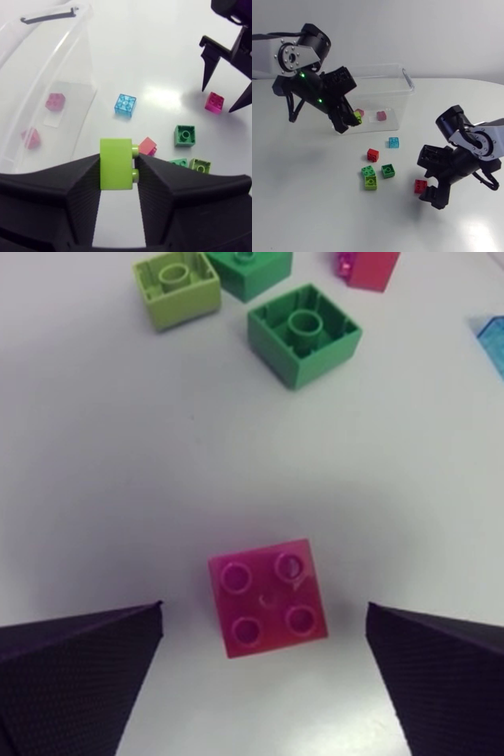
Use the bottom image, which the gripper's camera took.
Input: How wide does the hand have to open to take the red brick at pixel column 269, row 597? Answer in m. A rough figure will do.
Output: My estimate is 0.03m.
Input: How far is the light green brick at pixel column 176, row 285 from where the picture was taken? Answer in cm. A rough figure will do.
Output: I'd say 13cm.
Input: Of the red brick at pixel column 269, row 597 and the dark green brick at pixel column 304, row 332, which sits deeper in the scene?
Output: The dark green brick is the more distant one.
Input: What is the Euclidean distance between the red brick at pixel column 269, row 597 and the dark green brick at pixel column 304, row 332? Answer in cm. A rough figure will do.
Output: Somewhere around 10cm.
